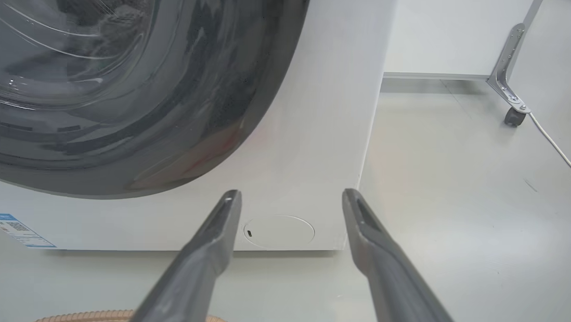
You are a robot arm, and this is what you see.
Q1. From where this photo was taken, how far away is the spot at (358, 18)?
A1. 9 inches

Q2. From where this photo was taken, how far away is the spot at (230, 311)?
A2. 16 inches

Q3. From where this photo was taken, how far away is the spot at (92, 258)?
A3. 20 inches

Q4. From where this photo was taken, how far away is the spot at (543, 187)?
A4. 22 inches

